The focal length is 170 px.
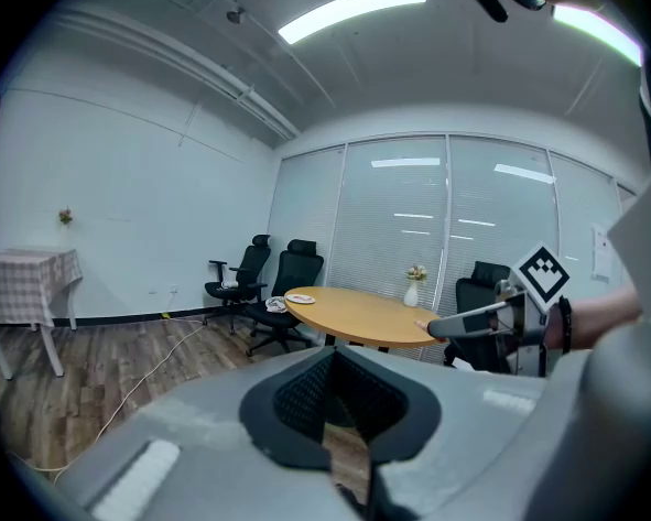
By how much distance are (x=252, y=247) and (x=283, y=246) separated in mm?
452

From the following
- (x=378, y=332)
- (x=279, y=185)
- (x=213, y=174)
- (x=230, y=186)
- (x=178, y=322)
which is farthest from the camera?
(x=279, y=185)

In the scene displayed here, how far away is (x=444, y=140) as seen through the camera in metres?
1.144

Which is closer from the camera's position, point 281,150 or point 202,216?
point 202,216

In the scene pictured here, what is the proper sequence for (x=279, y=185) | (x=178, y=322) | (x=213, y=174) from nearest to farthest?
(x=178, y=322) → (x=213, y=174) → (x=279, y=185)

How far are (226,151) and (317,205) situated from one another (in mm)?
1414

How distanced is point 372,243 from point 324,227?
566 millimetres

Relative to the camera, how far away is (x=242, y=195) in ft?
6.647

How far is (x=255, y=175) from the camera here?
2.118 metres

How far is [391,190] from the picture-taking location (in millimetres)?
1411

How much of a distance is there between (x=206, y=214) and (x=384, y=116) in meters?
2.329

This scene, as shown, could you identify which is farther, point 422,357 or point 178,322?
point 178,322

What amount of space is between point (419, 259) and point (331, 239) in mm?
872

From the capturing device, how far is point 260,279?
7.469 ft

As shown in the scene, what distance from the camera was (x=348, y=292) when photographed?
132.8 centimetres

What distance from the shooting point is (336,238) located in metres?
1.688

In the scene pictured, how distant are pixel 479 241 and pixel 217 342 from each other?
8.086ft

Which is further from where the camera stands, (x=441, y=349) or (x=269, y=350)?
(x=269, y=350)

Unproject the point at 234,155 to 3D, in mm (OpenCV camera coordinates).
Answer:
(-1206, -1376, 1817)

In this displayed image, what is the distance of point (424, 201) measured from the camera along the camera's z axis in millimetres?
1259

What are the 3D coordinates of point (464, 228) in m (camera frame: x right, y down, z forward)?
(1.108, -0.256, 1.083)

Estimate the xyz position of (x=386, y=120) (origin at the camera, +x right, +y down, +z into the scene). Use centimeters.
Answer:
(65.5, -153.3, 143.1)

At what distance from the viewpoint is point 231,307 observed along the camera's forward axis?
1810 mm
